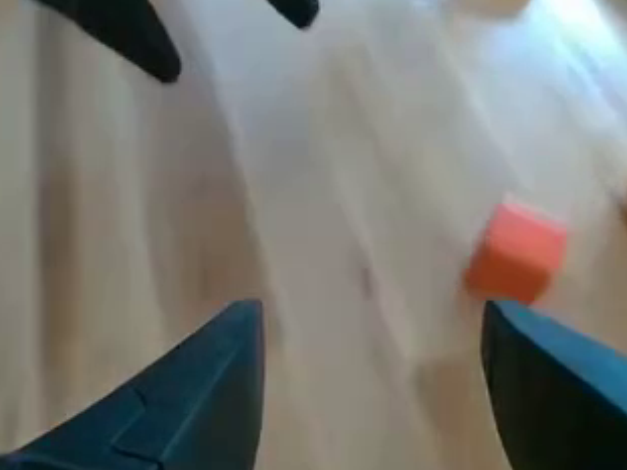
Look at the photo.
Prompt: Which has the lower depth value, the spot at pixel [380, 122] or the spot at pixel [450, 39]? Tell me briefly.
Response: The spot at pixel [380, 122].

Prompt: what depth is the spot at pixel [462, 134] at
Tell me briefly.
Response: Close to 340 millimetres.

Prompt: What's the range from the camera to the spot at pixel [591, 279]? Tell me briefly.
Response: Close to 295 millimetres.

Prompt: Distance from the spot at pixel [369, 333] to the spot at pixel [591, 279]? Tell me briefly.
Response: Somewhere around 110 millimetres.

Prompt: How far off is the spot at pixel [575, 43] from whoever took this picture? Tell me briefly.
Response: Roughly 409 millimetres.

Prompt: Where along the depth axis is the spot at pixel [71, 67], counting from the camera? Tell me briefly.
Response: Around 326 millimetres.

